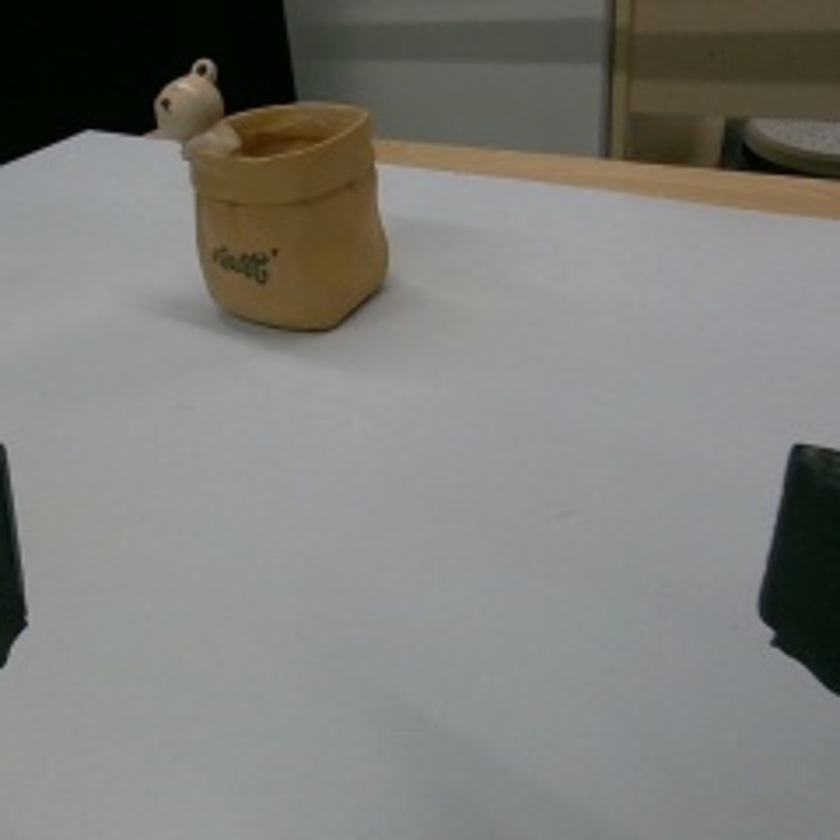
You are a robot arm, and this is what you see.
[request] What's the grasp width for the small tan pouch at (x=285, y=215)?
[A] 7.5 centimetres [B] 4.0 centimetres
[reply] [A] 7.5 centimetres
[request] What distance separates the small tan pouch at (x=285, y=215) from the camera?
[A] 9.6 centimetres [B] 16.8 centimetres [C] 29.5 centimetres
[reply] [C] 29.5 centimetres
